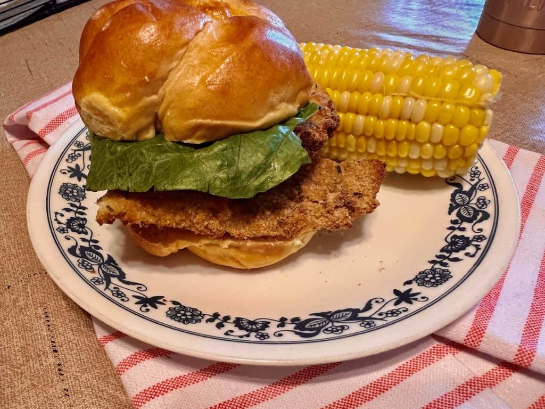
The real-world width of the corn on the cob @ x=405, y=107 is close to 6 centimeters.
